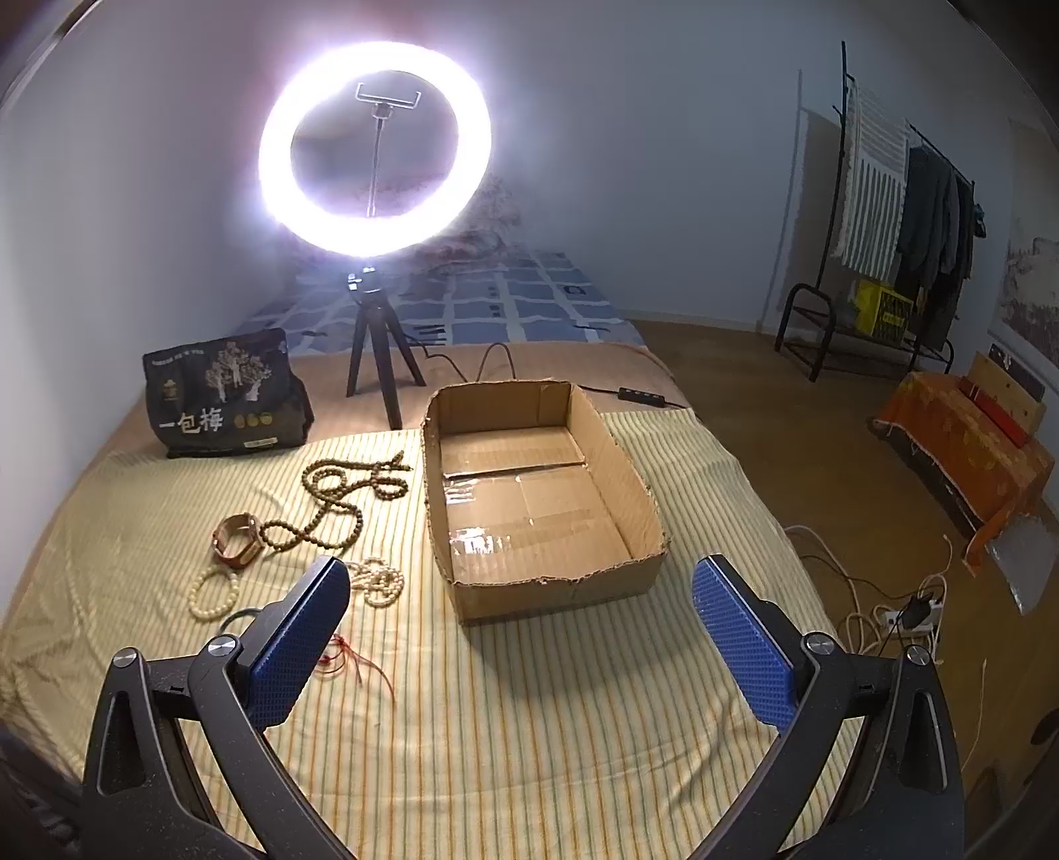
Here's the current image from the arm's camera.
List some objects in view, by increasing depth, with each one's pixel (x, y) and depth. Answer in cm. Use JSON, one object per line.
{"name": "red string bracelet", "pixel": [328, 663], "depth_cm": 24.7}
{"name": "brown wooden bracelet", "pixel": [222, 534], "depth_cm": 31.7}
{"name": "cardboard box", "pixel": [535, 507], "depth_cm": 38.8}
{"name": "black snack bag", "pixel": [241, 393], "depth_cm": 40.7}
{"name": "brown bead necklace", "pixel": [328, 481], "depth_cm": 40.7}

